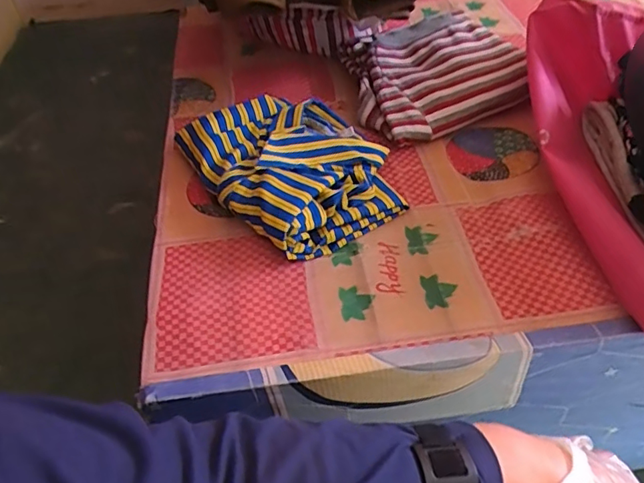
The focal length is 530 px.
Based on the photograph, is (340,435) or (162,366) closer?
(340,435)

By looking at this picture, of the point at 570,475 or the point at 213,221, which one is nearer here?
the point at 570,475

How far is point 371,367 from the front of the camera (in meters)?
0.454

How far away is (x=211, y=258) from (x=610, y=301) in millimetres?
389

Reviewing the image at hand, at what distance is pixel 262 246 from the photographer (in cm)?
55.4

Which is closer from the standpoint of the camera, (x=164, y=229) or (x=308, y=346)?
(x=308, y=346)

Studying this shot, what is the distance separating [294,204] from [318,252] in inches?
2.20

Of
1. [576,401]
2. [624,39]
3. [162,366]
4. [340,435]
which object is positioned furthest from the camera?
[624,39]

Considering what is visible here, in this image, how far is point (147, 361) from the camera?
1.529 ft

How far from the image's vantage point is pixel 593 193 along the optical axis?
53.4 cm

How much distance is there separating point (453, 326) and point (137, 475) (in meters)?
0.311

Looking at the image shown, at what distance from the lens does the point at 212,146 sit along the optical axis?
61.9 centimetres

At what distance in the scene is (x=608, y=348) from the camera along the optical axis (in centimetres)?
47.9

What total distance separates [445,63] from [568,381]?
416mm

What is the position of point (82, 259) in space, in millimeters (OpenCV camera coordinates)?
(-562, 43, 1246)

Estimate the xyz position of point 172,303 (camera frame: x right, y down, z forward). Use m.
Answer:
(-0.144, 0.060, 0.510)

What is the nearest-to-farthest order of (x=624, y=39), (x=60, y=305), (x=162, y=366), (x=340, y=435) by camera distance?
(x=340, y=435) < (x=162, y=366) < (x=624, y=39) < (x=60, y=305)

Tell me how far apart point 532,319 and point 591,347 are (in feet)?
0.180

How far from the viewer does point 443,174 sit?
0.622 m

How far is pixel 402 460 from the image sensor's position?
0.337 meters

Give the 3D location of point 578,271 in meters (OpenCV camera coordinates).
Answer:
(0.249, 0.029, 0.517)

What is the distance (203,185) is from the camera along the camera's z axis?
0.612 meters

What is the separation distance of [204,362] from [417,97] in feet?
1.368
